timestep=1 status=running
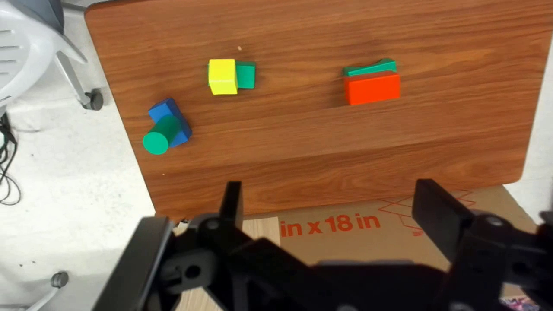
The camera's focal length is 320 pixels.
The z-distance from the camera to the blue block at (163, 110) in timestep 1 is 42 cm.
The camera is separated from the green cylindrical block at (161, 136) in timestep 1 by 37 cm.
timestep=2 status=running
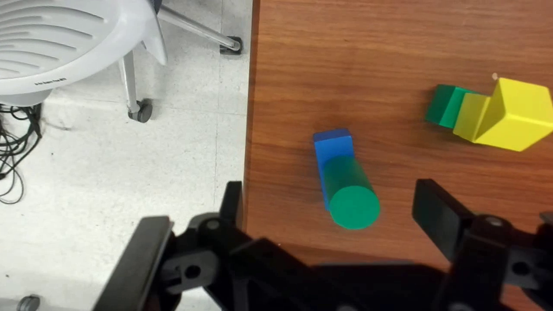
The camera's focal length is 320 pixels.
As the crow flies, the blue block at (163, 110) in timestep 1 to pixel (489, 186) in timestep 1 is 50 cm.
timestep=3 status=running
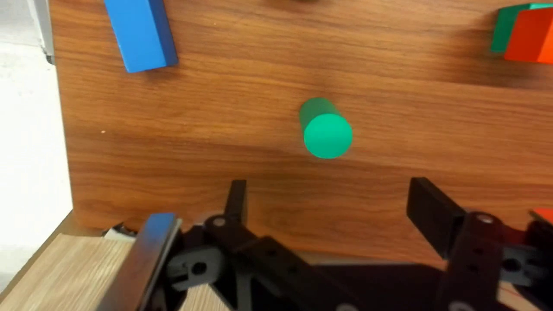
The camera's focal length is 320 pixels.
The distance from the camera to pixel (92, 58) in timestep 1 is 116 cm.
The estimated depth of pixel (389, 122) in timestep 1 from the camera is 45 cm.
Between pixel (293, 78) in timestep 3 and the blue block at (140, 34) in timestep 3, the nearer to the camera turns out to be the blue block at (140, 34) in timestep 3.
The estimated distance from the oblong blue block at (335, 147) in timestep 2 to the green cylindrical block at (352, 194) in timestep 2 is 6 cm.
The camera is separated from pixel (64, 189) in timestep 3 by 112 cm.
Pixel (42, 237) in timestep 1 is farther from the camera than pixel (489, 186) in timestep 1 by 100 cm.
